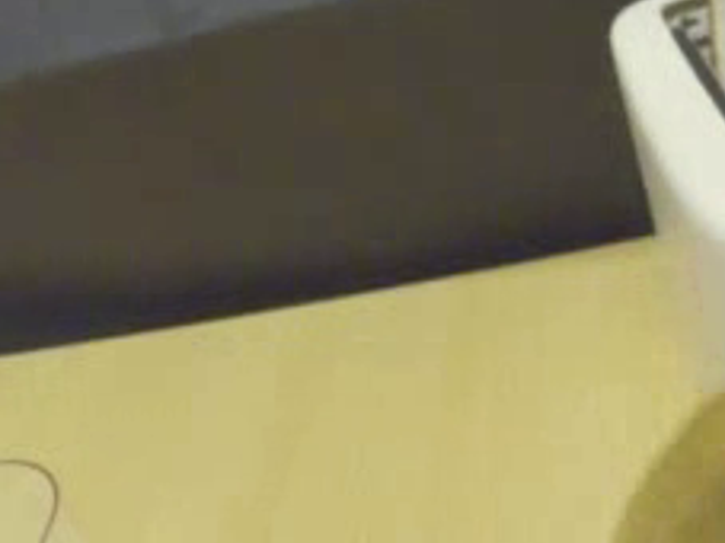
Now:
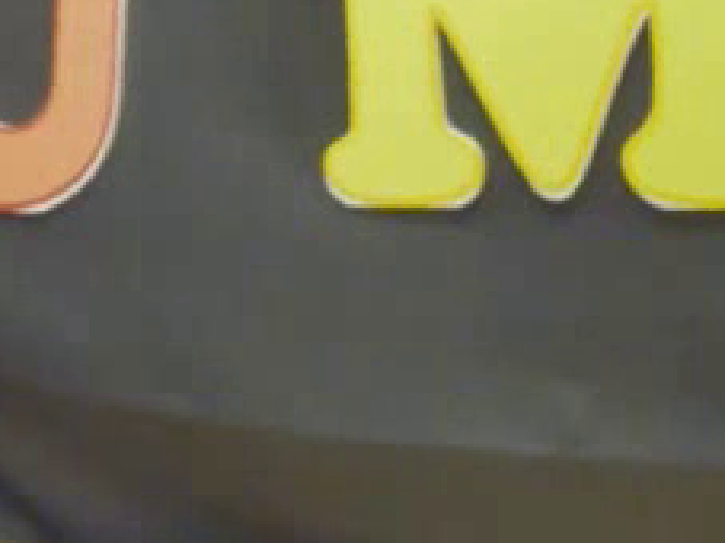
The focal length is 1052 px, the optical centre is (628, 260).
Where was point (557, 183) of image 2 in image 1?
out of view
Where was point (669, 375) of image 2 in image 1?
out of view
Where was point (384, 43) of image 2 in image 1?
out of view
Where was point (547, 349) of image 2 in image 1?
out of view
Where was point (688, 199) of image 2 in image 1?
out of view
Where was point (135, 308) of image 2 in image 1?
out of view
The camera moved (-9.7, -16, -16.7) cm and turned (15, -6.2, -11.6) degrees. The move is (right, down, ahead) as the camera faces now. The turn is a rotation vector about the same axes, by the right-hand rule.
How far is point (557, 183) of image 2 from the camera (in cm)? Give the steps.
Same point in image 1: out of view, so can't triangulate
Depth by eye ~ 61.0 cm
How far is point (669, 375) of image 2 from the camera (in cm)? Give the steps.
Same point in image 1: out of view, so can't triangulate
Depth by eye ~ 61.7 cm
